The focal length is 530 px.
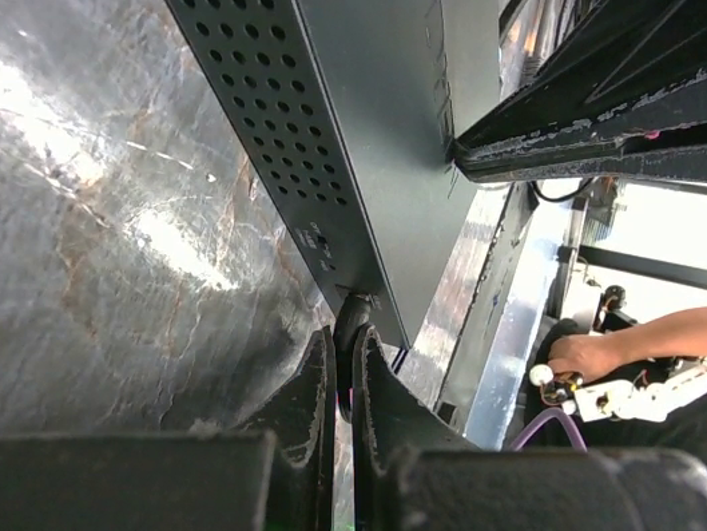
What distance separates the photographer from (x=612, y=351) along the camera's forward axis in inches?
35.12

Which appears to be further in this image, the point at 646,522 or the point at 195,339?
the point at 195,339

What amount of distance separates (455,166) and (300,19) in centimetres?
9.5

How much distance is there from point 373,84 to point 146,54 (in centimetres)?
4.3

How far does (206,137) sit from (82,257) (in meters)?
0.033

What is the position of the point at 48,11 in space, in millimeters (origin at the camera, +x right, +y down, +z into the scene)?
(-40, -34, 69)

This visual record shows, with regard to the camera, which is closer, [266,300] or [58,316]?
[58,316]

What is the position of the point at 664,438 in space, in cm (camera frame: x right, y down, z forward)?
(52.1, 28.8, 86.2)

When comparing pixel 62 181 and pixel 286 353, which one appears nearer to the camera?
pixel 62 181

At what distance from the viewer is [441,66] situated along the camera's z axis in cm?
13.5

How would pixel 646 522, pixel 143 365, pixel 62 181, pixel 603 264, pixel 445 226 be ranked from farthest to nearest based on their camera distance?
pixel 603 264 > pixel 445 226 > pixel 143 365 > pixel 62 181 > pixel 646 522

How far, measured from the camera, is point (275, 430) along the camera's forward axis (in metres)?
0.081

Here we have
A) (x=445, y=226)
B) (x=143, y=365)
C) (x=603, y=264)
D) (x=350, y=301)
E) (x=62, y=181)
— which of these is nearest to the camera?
(x=62, y=181)

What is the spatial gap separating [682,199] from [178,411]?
15.666 feet

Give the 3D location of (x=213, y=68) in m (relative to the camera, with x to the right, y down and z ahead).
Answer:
(-0.025, -0.035, 0.095)

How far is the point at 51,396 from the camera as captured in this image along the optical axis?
8.2 cm

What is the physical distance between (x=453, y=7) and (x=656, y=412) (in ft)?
2.950

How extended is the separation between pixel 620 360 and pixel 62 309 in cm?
96.2

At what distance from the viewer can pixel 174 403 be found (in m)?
0.110

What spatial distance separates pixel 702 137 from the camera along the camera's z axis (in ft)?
0.398

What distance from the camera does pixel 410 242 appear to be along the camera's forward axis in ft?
0.478

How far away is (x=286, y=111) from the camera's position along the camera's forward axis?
0.098m

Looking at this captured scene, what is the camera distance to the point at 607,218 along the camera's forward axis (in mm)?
4353
